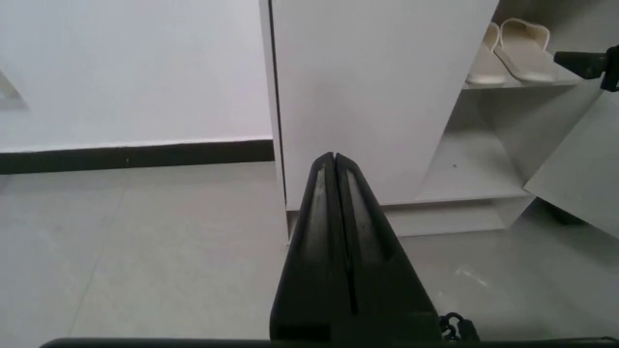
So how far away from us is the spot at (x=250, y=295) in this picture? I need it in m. Roughly 0.558 m from the viewpoint.
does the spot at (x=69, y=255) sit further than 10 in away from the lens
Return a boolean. True
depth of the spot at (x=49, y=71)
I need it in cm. Looks like 54.7 cm.
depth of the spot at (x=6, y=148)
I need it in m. That's 0.646 m.
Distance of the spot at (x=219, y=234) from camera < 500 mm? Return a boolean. False
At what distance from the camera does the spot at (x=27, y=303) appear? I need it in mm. Maybe 534 mm.
